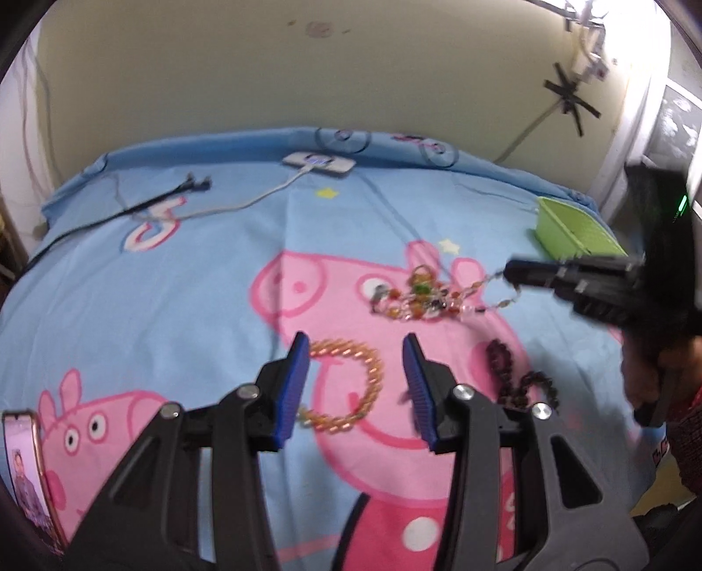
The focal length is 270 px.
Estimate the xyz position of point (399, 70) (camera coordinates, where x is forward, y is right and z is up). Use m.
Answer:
(0.309, 0.066, 0.306)

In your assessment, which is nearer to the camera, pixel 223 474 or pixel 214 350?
pixel 223 474

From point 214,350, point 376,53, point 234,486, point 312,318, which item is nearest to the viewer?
point 234,486

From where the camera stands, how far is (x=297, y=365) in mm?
96

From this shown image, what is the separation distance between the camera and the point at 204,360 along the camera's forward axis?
0.497 ft

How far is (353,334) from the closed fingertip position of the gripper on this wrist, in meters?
0.055

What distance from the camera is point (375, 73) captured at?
1.016 ft

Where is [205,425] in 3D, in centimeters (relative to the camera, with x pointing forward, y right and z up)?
(6.4, -4.5, -4.5)

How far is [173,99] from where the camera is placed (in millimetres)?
268

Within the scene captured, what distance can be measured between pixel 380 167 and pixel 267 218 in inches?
8.09

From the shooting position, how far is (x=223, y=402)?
0.068 meters

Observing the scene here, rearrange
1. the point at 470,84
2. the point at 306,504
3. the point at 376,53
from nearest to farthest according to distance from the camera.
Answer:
the point at 306,504, the point at 376,53, the point at 470,84

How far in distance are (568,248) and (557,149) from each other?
345mm

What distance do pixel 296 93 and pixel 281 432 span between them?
40.2 centimetres

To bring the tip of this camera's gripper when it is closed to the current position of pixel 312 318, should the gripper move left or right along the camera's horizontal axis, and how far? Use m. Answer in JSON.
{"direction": "left", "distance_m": 0.030}

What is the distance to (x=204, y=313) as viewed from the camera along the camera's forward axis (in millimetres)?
176

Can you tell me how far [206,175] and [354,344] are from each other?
0.300m

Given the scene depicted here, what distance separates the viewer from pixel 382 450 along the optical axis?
0.436ft

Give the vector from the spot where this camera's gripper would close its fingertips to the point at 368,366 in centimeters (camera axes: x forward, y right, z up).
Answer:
(4.0, 1.0, -2.2)

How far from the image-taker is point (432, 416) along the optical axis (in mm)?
70

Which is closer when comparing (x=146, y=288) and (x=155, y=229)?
(x=146, y=288)

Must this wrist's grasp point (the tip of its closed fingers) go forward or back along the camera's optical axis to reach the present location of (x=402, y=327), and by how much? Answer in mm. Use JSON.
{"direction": "forward", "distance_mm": 66}

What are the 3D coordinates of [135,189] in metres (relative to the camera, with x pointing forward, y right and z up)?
(0.269, -0.304, 0.123)

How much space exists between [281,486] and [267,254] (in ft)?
0.588

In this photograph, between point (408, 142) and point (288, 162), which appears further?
point (408, 142)

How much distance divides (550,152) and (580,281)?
49.1cm

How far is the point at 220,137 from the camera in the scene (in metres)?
0.323
